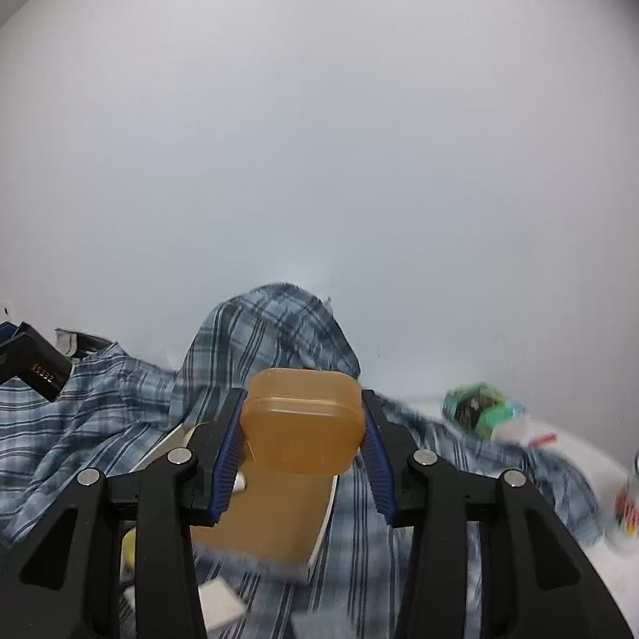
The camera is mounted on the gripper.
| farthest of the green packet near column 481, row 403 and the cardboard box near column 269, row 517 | green packet |
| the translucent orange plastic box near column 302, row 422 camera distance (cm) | 10 |
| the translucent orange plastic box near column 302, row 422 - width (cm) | 4 |
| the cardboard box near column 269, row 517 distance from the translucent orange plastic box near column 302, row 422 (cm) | 30 |
